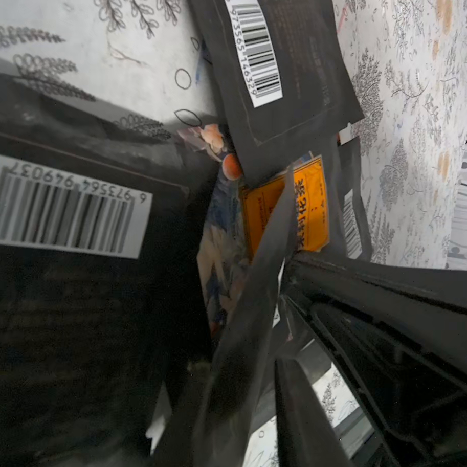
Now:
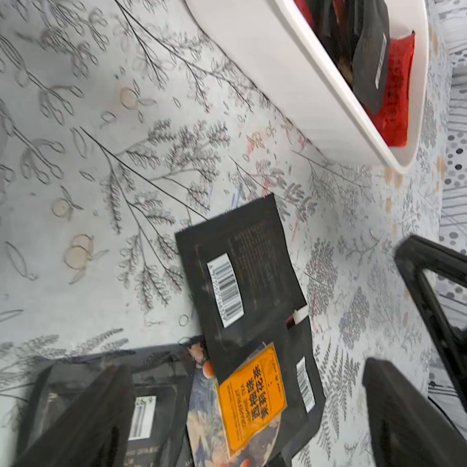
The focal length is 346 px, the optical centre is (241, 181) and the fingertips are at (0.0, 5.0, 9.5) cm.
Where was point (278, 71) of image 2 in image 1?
out of view
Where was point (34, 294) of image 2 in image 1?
out of view
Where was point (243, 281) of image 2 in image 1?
[280, 44]
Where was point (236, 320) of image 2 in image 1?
[271, 102]
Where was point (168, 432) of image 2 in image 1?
[169, 255]
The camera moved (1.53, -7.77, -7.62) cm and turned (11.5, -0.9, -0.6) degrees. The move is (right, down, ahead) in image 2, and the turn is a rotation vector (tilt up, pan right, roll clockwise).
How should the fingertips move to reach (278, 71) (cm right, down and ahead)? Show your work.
In image 1: out of view, so can't triangulate
Estimated depth ~ 19.5 cm
Right of the camera ~ 2.0 cm
Down from the camera ~ -5.8 cm
From the fingertips = (right, down, depth) - fingertips = (2.0, -5.8, 19.5) - (0.0, 5.0, 9.5) = (2.0, -10.8, 10.0) cm
Between the fingers? no
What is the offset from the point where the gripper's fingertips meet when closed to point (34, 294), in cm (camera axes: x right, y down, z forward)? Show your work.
In image 1: out of view, so can't triangulate
Estimated depth ~ 13.2 cm
Right of the camera ~ -7.9 cm
Down from the camera ~ 4.0 cm
From the fingertips = (right, down, depth) - fingertips = (-7.9, 4.0, 13.2) - (0.0, 5.0, 9.5) = (-7.9, -1.0, 3.7) cm
Between the fingers? no
